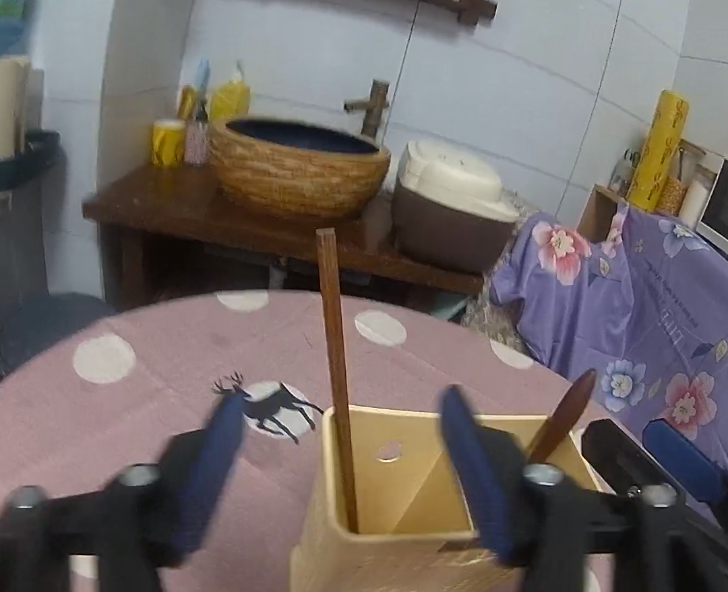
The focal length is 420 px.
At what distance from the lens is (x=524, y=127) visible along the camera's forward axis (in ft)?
3.468

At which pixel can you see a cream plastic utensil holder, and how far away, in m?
(395, 572), 0.162 m

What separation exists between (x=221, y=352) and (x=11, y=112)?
53.1 cm

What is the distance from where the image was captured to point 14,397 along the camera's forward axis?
0.896 feet

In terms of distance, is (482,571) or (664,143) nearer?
(482,571)

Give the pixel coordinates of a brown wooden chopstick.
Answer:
(338, 375)

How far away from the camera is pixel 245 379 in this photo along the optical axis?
39.6 cm

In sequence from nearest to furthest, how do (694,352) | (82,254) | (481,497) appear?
(481,497), (694,352), (82,254)

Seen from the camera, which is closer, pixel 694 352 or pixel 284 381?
pixel 284 381

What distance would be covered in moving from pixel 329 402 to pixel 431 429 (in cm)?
21.1

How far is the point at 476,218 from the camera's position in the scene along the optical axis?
2.190 feet

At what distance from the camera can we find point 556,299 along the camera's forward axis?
0.738 m

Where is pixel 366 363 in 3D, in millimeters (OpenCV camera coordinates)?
(3, 76, 468)

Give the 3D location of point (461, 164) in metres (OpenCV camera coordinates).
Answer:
(0.176, -0.234, 0.701)

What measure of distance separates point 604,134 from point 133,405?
1352 mm

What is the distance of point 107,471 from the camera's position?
260 millimetres

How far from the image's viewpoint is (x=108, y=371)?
0.346 m

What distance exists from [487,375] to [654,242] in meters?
0.721

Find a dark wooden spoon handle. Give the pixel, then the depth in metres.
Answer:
(560, 416), 0.206 metres

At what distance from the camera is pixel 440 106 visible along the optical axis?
1.026 m

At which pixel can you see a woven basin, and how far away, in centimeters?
[296,166], 67.3 centimeters
